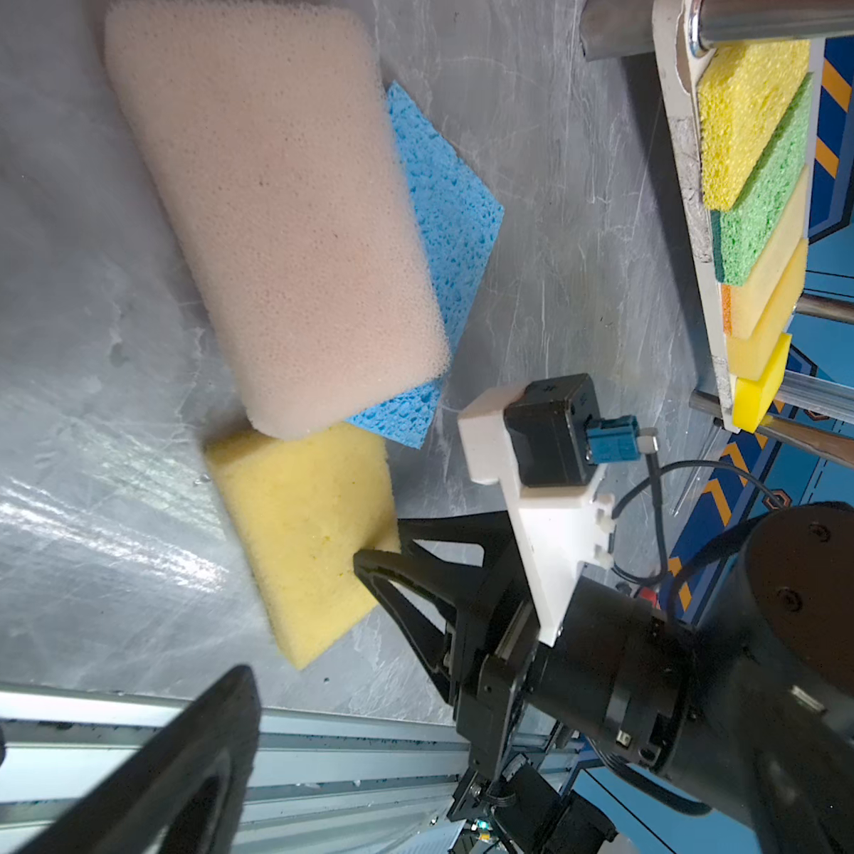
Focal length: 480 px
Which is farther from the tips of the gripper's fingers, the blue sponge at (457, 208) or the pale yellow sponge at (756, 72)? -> the pale yellow sponge
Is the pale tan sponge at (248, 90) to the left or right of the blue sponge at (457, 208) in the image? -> left
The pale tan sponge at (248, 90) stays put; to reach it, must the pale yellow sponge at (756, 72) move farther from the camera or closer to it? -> closer
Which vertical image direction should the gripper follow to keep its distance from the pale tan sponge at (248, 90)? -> down
